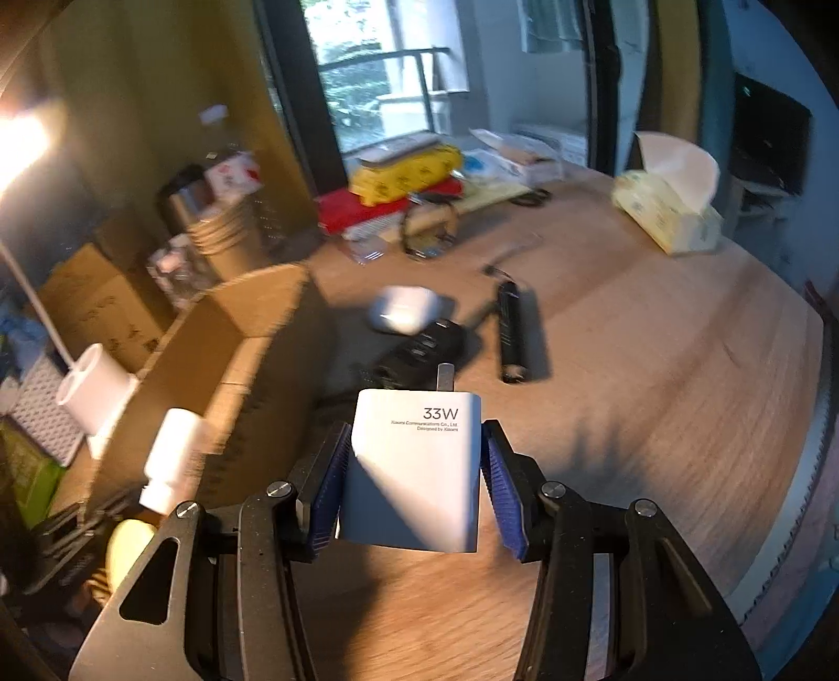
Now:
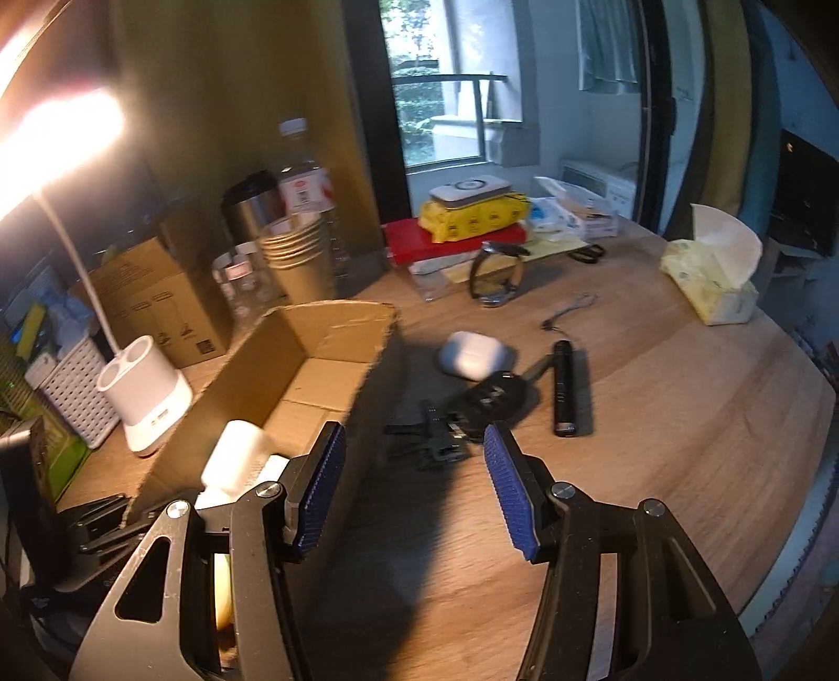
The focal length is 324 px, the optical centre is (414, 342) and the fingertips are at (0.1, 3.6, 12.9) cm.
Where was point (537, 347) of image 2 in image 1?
[478, 293]
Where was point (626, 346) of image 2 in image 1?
[579, 283]
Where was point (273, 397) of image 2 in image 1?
[211, 382]
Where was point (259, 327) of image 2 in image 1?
[191, 314]
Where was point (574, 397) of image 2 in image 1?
[521, 340]
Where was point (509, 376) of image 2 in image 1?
[445, 325]
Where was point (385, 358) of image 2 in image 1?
[299, 318]
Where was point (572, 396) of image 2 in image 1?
[519, 339]
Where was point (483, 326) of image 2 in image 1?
[418, 279]
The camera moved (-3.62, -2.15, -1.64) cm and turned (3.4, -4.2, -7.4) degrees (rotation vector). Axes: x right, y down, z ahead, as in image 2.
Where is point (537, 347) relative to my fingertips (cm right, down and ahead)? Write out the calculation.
Same point in image 1: (478, 293)
Lens distortion: too large to triangulate
Depth by eye ≈ 28.6 cm
Right of the camera ≈ 11.4 cm
Down from the camera ≈ 0.4 cm
From the fingertips = (right, down, depth) - fingertips = (11.4, 0.4, 28.6) - (0.1, 3.6, 12.9) = (11.3, -3.2, 15.7) cm
Between the fingers? no
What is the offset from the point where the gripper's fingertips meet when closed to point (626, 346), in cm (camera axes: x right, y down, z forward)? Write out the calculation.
Same point in image 1: (579, 283)
Lens distortion: too large to triangulate
Depth by eye ≈ 26.5 cm
Right of the camera ≈ 20.5 cm
Down from the camera ≈ 0.3 cm
From the fingertips = (right, down, depth) - fingertips = (20.5, 0.3, 26.5) - (0.1, 3.6, 12.9) = (20.4, -3.3, 13.6) cm
Between the fingers? no
